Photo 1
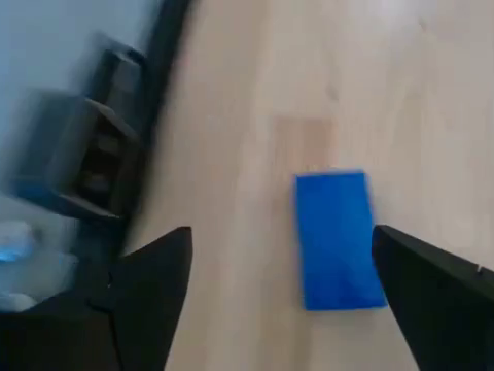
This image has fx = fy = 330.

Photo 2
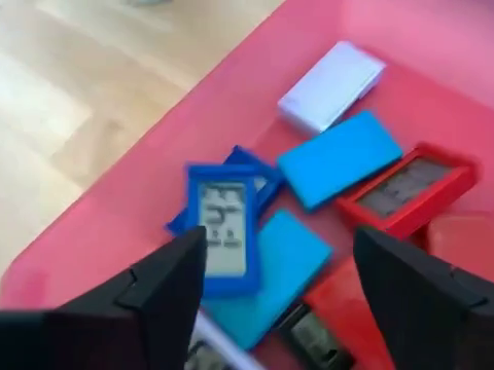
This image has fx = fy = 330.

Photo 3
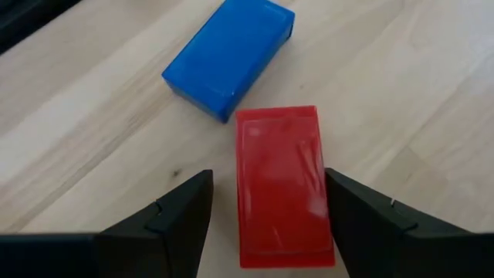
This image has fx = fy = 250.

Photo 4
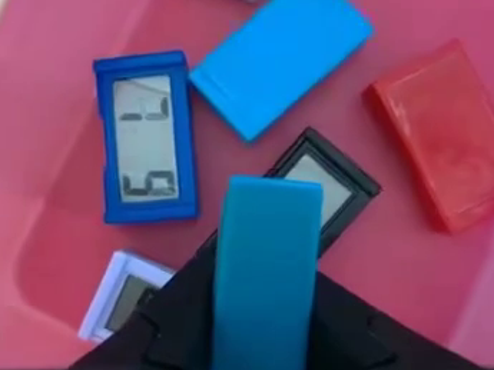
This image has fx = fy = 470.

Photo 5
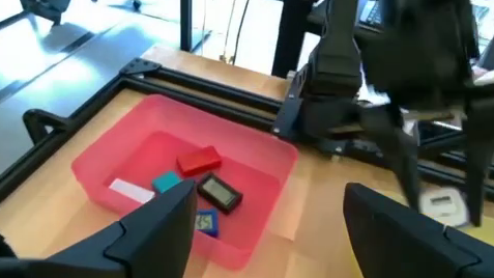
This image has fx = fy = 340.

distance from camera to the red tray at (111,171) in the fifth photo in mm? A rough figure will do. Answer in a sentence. As far as I can tell, the red tray at (111,171) in the fifth photo is 488 mm from the camera.
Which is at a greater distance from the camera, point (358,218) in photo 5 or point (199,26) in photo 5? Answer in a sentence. Looking at point (358,218) in photo 5 and point (199,26) in photo 5, the one further back is point (199,26) in photo 5.
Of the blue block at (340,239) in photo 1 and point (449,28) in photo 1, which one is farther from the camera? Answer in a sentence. For point (449,28) in photo 1 versus the blue block at (340,239) in photo 1, the deeper object is point (449,28) in photo 1.
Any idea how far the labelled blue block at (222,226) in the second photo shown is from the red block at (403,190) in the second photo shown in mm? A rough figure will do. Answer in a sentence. Measured point to point, the labelled blue block at (222,226) in the second photo shown and the red block at (403,190) in the second photo shown are 93 mm apart.
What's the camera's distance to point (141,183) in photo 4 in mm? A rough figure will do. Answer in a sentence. Point (141,183) in photo 4 appears at a camera distance of 170 mm.
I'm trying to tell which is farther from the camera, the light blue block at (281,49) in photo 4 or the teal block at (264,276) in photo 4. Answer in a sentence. Between the light blue block at (281,49) in photo 4 and the teal block at (264,276) in photo 4, the one lying at greater depth is the light blue block.
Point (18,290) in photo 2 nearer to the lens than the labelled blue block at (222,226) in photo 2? yes
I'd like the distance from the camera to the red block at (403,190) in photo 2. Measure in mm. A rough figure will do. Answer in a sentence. The range from the camera to the red block at (403,190) in photo 2 is 166 mm.
